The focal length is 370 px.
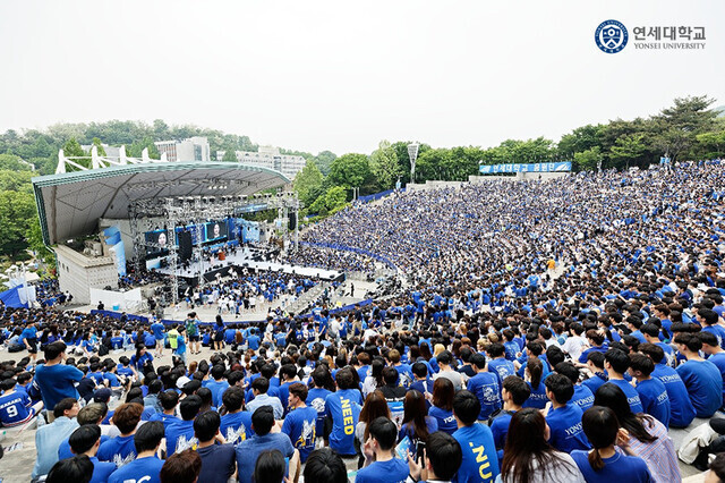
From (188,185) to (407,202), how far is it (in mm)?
25539

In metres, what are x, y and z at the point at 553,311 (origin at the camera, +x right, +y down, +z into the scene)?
(4.65, 1.70, 9.08)

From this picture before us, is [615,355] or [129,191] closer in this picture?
[615,355]

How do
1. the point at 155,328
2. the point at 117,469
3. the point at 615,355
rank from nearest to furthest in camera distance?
the point at 117,469 < the point at 615,355 < the point at 155,328

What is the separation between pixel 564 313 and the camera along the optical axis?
8.85 meters

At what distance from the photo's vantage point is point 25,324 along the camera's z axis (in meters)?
12.6

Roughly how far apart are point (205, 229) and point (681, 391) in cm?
3800

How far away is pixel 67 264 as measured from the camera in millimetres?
25875

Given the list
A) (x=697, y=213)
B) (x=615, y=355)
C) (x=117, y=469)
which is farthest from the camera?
(x=697, y=213)

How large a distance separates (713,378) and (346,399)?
13.3 feet

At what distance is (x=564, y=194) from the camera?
118 feet

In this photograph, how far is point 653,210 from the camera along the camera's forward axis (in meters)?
24.0

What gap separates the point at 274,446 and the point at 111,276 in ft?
86.7

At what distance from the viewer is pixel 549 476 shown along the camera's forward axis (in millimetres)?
2381

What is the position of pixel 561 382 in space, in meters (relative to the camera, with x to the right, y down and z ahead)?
(1.71, 1.21, 3.20)

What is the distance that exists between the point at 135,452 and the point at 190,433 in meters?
0.48

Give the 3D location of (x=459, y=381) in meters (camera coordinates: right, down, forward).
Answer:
(1.18, 1.70, 4.53)

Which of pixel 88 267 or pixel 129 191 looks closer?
pixel 88 267

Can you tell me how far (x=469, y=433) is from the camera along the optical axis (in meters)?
2.92

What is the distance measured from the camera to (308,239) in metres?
43.3

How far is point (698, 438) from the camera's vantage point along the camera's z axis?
3461 millimetres

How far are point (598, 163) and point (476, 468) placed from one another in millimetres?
55936

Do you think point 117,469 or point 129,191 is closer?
point 117,469
